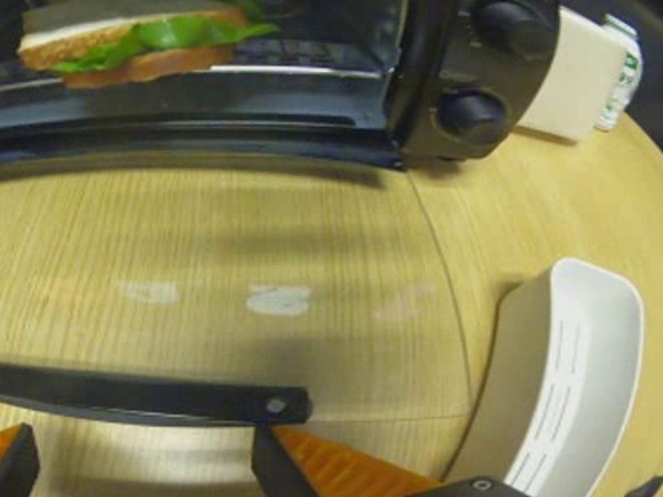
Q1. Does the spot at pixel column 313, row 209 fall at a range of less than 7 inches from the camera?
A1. No.

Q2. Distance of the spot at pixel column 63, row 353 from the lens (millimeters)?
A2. ~168 millimeters.

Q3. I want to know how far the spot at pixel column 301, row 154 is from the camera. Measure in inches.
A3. ~8.8 inches.

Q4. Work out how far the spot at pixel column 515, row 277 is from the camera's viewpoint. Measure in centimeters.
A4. ~24.0 centimeters.

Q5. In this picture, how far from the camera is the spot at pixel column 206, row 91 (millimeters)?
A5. ~235 millimeters.

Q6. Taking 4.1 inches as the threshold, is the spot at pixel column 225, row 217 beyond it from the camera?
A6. Yes.

